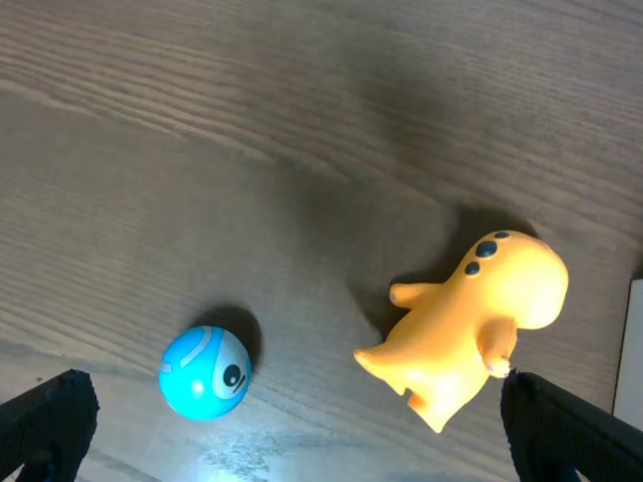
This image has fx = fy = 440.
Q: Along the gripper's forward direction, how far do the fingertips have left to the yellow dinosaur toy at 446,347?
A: Roughly 13.3 centimetres.
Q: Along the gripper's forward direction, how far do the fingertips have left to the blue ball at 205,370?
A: Roughly 13.0 centimetres.
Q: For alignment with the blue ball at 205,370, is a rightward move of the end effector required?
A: no
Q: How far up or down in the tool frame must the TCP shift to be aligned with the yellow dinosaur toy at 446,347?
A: Move the gripper 9.8 centimetres down.
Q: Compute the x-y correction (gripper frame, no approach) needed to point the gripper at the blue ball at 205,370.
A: Move the gripper 5.2 centimetres left and 11.2 centimetres down.
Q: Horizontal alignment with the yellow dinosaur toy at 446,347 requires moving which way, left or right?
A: I'm going with right.
